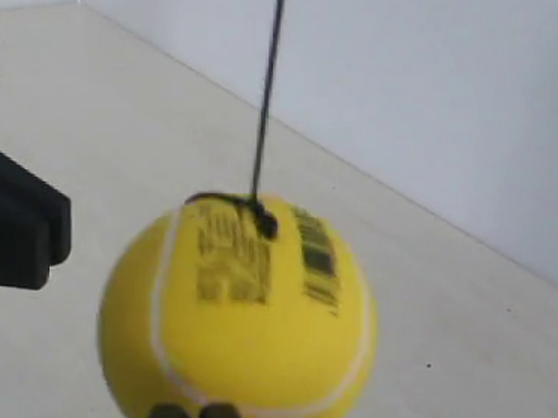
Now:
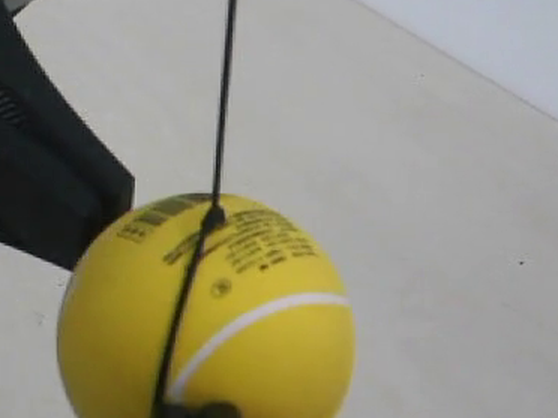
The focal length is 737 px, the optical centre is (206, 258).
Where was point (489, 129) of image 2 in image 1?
[398, 238]
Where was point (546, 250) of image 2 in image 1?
[452, 353]
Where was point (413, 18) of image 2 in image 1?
[325, 136]
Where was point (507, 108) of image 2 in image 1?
[414, 218]
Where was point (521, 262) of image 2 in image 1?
[429, 365]
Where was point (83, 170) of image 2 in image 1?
moved
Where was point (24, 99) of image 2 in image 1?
moved
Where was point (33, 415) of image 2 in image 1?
out of view
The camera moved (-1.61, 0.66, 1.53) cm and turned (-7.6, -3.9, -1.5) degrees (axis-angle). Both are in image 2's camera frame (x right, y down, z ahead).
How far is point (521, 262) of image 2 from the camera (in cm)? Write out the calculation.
Match in image 1: (429, 365)
Lens distortion: small
Corrected for the turn = (429, 365) rotated by (7.6, 3.9, 1.5) degrees = (481, 274)
Disparity in x = 481 - 521 = -40 px
Pixels from centre = 481 - 206 = 275 px
Depth = (focal length * move right - pixels from centre * move ahead) / disparity = (737 * (-1.61) - 275 * 1.53) / (-40) = (-1186.57 - 420.75) / (-40) = -1607.32 / (-40) = 40.2 cm
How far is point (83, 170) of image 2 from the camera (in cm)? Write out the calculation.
Match in image 1: it moved, so can't triangulate
Estimated depth ≈ 14.4 cm
